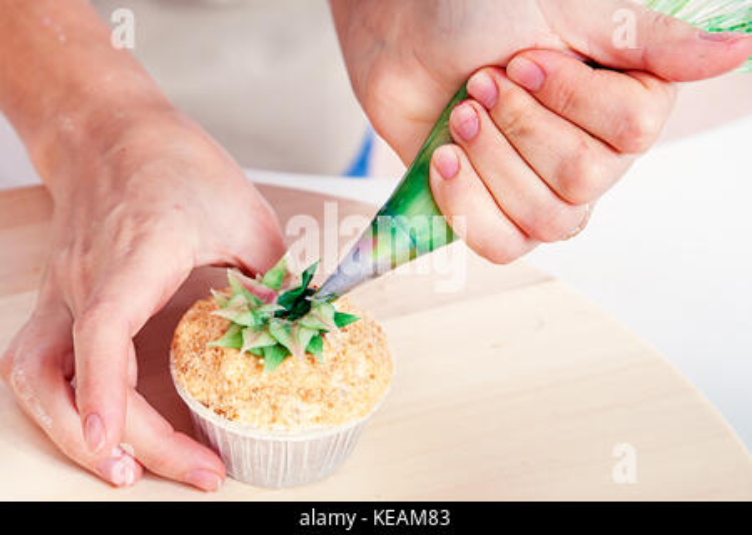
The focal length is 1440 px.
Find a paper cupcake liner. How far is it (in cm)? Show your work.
Location: (273, 448)
Edge pixels: (196, 432), (345, 458)
Span in pixels = sqrt((345 - 196)^2 + (458 - 432)^2) = 151 px
Physical span ≈ 4.8 cm
Distance = focal length * physical span / span in pixels = 1440 * 4.8 / 151 = 45.8 cm
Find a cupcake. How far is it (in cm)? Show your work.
Location: (279, 377)
Edge pixels: (198, 301), (353, 443)
Span in pixels = sqrt((353 - 198)^2 + (443 - 301)^2) = 210 px
Physical span ≈ 6.7 cm
Distance = focal length * physical span / span in pixels = 1440 * 6.7 / 210 = 45.9 cm
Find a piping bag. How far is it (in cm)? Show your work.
Location: (400, 221)
Edge pixels: (333, 298), (467, 91)
Span in pixels = sqrt((467 - 333)^2 + (298 - 91)^2) = 247 px
Physical span ≈ 7.8 cm
Distance = focal length * physical span / span in pixels = 1440 * 7.8 / 247 = 45.5 cm
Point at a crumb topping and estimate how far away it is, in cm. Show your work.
Location: (286, 383)
Edge pixels: (172, 366), (390, 380)
Span in pixels = sqrt((390 - 172)^2 + (380 - 366)^2) = 218 px
Physical span ≈ 6.9 cm
Distance = focal length * physical span / span in pixels = 1440 * 6.9 / 218 = 45.6 cm
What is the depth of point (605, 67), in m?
0.441
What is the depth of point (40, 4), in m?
0.558
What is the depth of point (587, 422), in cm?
50.0
